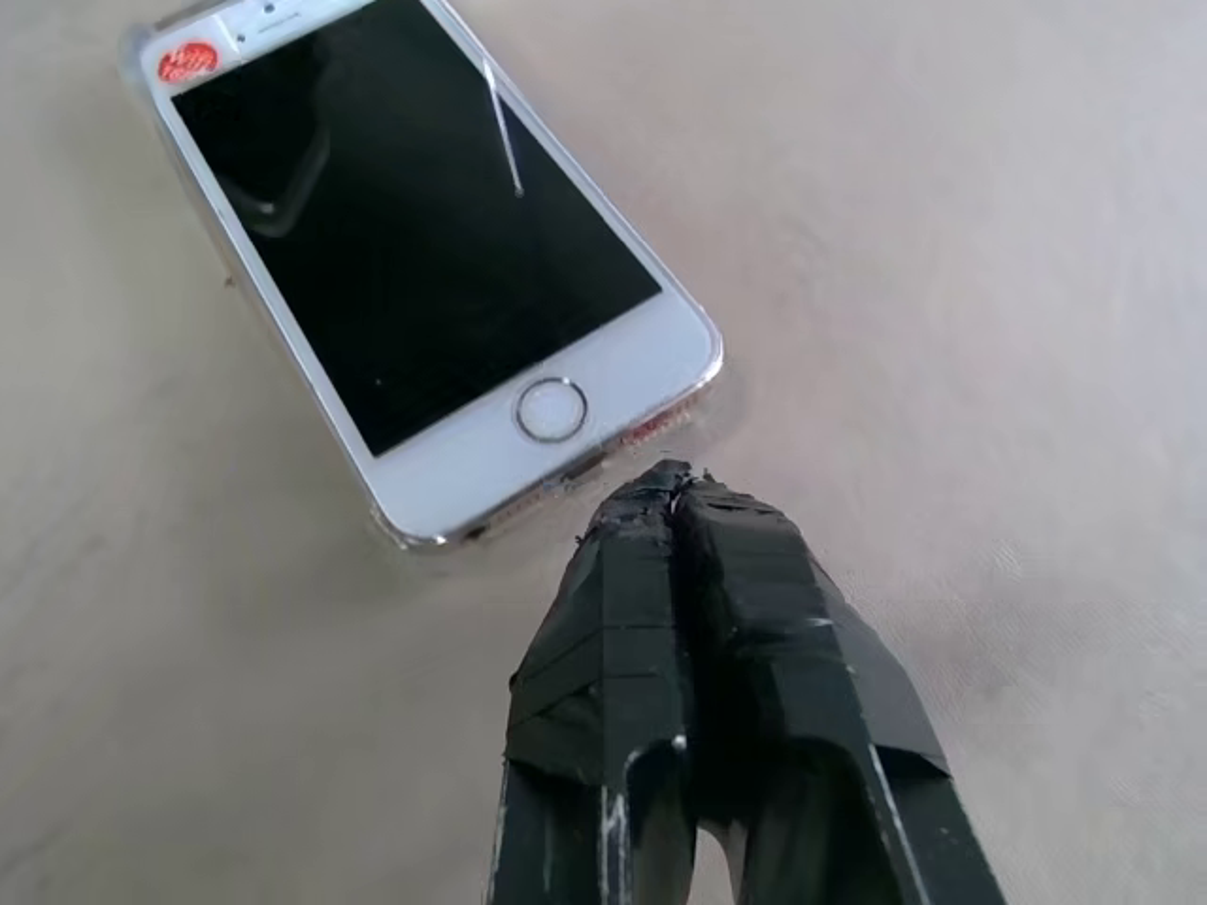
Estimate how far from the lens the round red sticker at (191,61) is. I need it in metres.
0.146 metres
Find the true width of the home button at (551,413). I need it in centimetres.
1.1 centimetres
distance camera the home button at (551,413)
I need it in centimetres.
11.8 centimetres
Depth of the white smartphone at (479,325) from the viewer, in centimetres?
12.3 centimetres
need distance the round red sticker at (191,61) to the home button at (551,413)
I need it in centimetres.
10.6 centimetres
